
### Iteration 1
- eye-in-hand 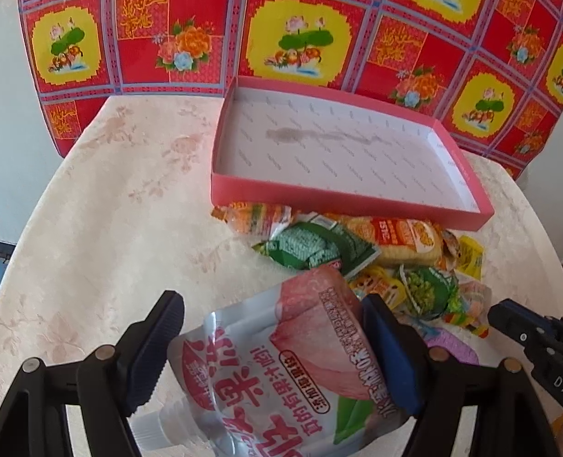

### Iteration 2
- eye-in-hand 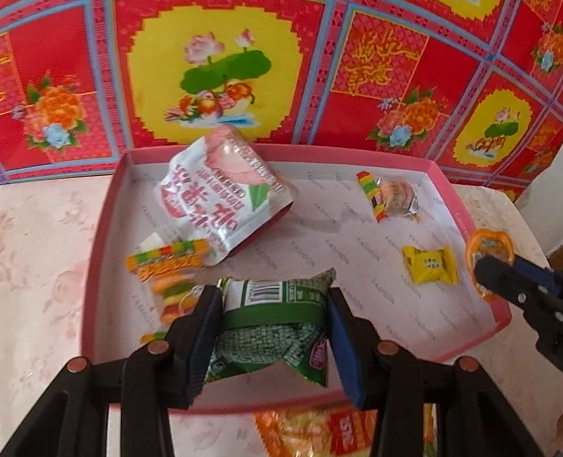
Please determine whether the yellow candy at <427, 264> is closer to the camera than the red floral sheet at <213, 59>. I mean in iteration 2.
no
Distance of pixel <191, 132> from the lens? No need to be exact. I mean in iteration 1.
26 cm
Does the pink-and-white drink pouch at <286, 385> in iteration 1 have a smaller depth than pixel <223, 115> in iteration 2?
yes
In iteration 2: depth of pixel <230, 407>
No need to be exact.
11 cm
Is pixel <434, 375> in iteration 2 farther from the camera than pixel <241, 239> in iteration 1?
no
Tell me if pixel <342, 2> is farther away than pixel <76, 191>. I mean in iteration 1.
yes
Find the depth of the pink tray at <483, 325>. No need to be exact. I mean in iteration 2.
18 cm
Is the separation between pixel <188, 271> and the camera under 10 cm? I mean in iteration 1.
no
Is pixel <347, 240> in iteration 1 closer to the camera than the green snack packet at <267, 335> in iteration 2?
no
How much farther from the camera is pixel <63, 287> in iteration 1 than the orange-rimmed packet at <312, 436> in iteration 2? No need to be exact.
3 cm
